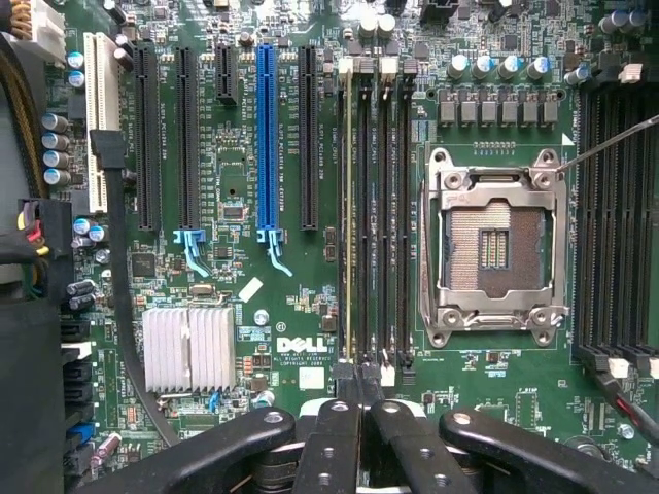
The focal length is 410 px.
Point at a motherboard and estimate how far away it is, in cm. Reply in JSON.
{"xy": [351, 192], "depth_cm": 20.7}
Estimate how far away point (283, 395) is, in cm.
21.5
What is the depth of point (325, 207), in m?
0.21
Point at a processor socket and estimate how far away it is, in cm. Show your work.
Pixel: (497, 239)
Edges: (493, 168), (493, 329)
Span in pixels = 329 - 168 = 161 px
Physical span ≈ 8.2 cm
Distance from the camera = focal length · physical span / span in pixels = 410 · 8.2 / 161 = 20.9 cm
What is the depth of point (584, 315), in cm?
21.0
